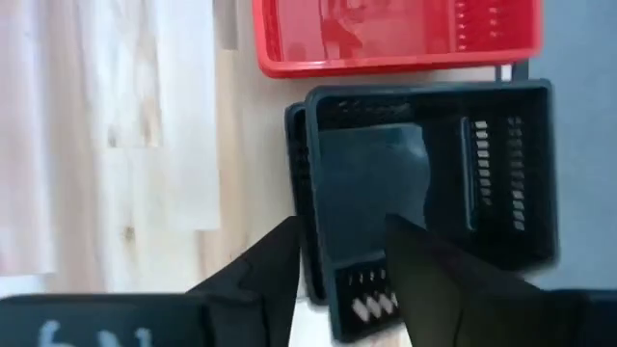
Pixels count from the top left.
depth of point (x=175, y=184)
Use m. Depth: 0.266 metres.
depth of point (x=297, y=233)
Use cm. About 9.5 centimetres.
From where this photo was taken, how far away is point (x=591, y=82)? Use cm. I'd estimate 33.4 centimetres.
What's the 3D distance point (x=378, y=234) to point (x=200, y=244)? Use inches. About 6.1 inches, straight-line.
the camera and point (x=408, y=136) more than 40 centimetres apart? nope
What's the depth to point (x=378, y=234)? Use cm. That's 26.1 centimetres.
